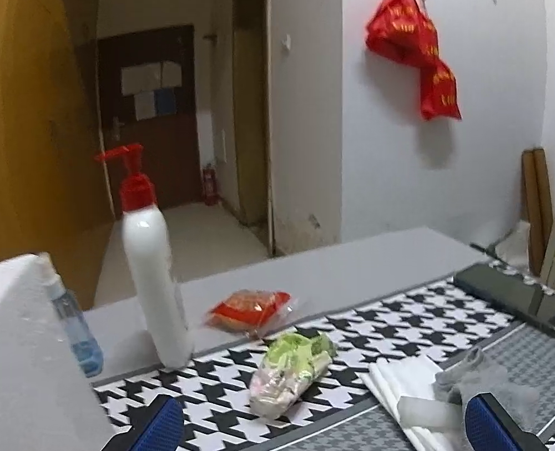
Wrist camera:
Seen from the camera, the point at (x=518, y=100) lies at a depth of 1.60 m.
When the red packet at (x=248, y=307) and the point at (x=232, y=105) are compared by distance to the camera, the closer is the red packet at (x=248, y=307).
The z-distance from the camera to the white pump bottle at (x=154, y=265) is 0.26 m.
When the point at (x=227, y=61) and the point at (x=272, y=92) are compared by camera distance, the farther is the point at (x=227, y=61).
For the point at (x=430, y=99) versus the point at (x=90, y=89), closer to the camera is the point at (x=430, y=99).
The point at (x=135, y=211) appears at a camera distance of 0.26 m.
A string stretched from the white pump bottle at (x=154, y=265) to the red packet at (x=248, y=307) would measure 0.12 m.
